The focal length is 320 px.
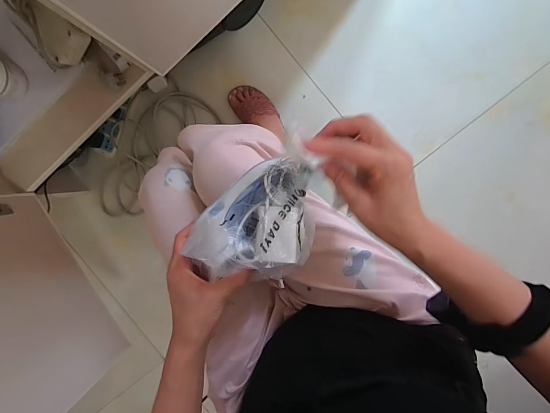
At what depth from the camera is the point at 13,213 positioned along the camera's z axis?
587mm

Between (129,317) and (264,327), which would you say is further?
(129,317)

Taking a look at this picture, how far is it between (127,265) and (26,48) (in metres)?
0.566

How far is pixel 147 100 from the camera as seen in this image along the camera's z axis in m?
0.815

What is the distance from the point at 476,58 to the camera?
724mm

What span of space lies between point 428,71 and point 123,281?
969 millimetres

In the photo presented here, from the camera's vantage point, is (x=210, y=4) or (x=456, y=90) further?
(x=456, y=90)

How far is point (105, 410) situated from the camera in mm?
1094

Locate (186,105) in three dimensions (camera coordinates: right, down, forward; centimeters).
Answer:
(-23.1, -26.2, 81.6)

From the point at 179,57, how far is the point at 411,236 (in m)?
0.541

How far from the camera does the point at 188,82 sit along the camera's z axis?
807mm

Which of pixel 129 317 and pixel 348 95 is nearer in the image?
pixel 348 95

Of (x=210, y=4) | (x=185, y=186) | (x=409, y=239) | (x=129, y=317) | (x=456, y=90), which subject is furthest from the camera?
(x=129, y=317)

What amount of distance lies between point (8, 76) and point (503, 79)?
1010 mm

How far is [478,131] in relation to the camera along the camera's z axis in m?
0.757

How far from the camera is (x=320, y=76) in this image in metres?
0.784

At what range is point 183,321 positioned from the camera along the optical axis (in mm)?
314

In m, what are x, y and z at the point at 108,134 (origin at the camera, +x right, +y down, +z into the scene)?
(-0.436, -0.186, 0.815)

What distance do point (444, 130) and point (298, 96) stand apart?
1.176 feet

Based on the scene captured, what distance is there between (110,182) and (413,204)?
79.1cm

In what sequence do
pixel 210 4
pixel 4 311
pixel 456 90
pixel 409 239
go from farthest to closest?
1. pixel 456 90
2. pixel 210 4
3. pixel 4 311
4. pixel 409 239

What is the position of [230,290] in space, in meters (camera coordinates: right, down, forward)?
(-0.045, 0.083, 0.314)

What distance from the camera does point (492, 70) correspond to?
72.6cm
